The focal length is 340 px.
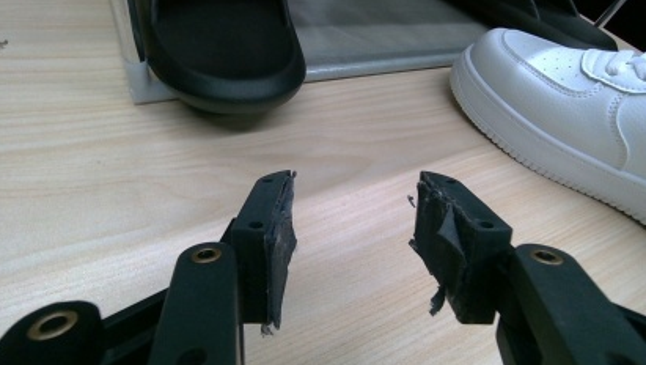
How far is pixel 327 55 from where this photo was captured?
0.876 feet

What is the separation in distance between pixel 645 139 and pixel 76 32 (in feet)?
1.186

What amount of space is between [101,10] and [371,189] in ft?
0.793

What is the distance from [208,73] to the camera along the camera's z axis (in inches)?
6.79

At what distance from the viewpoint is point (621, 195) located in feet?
0.708

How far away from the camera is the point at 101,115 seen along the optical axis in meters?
0.189

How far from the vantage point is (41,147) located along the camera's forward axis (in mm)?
168

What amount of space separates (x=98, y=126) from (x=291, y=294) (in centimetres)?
13.9

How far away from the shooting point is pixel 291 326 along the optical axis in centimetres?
14.1

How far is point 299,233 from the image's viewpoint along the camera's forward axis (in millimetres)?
169

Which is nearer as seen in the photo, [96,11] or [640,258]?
[640,258]

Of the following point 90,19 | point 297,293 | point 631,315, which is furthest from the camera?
point 90,19

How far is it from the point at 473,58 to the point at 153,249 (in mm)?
261

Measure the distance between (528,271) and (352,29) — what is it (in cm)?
29.3

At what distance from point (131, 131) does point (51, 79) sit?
63mm

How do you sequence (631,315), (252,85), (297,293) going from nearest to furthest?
(631,315) < (297,293) < (252,85)

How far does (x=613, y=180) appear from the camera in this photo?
212 mm

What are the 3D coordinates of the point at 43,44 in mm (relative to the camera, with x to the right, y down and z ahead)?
(-177, -87, 215)

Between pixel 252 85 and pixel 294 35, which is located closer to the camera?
pixel 252 85

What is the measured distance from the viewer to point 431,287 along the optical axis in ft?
0.546

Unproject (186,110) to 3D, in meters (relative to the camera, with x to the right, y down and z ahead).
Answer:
(-0.083, -0.043, 0.206)

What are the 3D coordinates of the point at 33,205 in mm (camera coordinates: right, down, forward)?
(-127, 10, 149)
